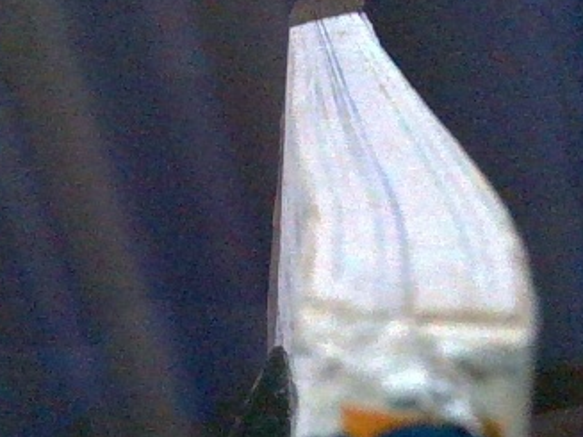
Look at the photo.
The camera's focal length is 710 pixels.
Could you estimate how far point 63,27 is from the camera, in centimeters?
44.4
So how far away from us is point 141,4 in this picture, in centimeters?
43.7
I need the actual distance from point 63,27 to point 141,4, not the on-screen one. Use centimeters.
5.3
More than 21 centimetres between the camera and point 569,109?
Yes.
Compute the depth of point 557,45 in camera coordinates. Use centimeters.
43.5
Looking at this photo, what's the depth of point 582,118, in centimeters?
44.5
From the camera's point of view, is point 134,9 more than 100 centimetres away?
No.
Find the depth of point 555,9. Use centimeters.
42.9
